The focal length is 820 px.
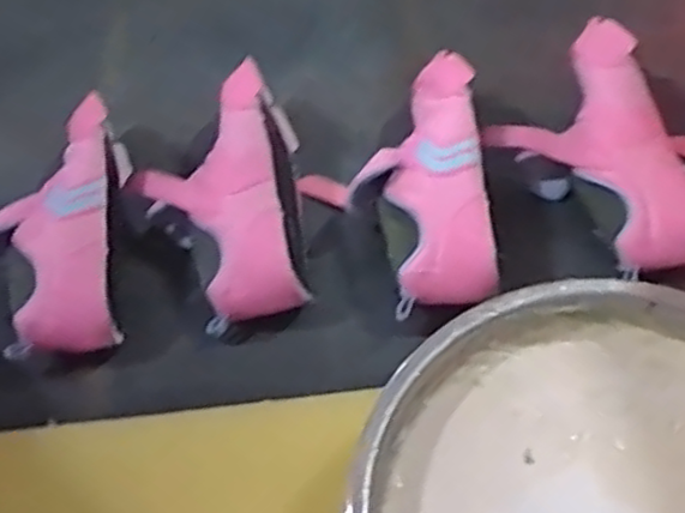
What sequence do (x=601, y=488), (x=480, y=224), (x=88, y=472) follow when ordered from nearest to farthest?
1. (x=601, y=488)
2. (x=88, y=472)
3. (x=480, y=224)

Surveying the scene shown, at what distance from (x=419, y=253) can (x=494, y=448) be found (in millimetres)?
194

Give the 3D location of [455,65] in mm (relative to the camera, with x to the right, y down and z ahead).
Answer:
(108, -184, 784)

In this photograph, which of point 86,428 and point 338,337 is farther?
point 338,337

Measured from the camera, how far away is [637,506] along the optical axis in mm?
530

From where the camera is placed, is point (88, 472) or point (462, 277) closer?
point (88, 472)

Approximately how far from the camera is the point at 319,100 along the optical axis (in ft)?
2.993

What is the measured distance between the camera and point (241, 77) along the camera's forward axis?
795mm

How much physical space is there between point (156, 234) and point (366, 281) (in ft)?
0.727

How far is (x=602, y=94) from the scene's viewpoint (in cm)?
78.8

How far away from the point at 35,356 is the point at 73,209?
138mm

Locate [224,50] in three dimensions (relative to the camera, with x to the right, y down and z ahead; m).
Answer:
(-0.134, -0.234, 0.927)

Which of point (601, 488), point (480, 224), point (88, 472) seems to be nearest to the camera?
point (601, 488)

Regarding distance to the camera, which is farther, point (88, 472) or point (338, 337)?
point (338, 337)

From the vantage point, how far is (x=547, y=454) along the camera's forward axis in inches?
21.72

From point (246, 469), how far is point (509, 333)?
218 mm

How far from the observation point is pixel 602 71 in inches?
31.22

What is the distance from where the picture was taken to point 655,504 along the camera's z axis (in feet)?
1.737

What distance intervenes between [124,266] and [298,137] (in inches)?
9.66

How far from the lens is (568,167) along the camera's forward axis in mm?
784

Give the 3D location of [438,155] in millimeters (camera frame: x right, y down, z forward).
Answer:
(87, -92, 741)

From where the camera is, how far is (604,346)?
593 millimetres

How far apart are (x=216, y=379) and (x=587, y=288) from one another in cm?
32.7
